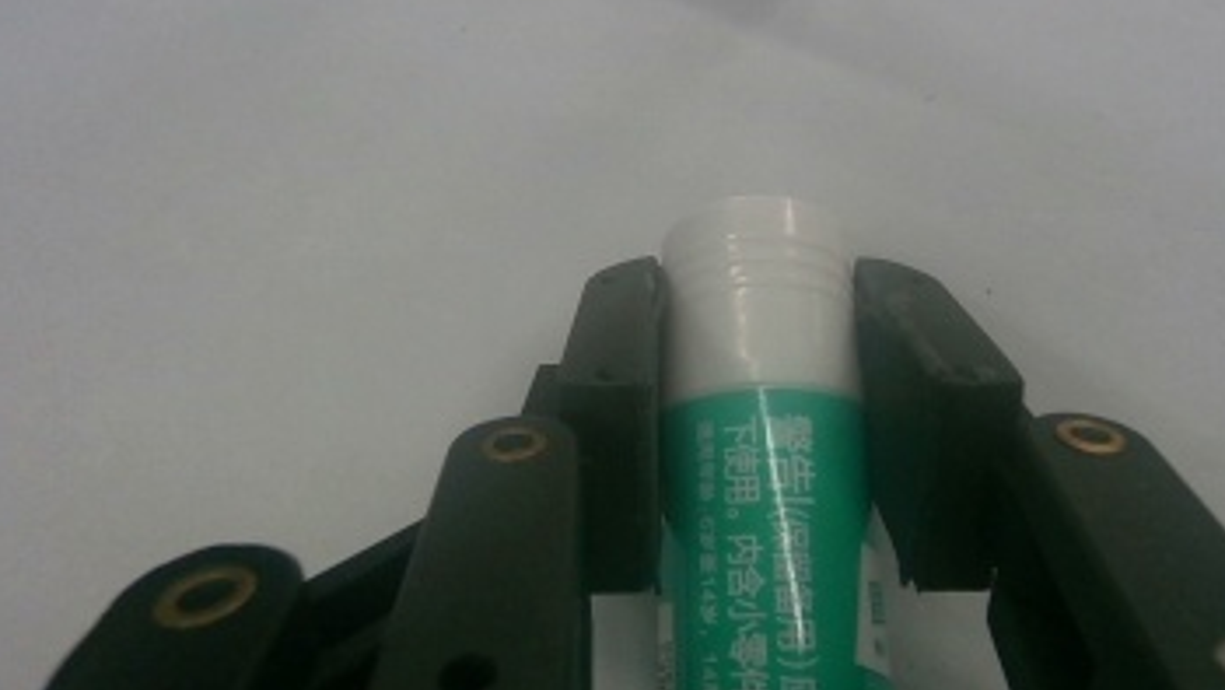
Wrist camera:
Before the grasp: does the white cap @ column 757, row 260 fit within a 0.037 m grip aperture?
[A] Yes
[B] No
[A] Yes

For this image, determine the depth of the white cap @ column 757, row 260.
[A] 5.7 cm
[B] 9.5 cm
[B] 9.5 cm

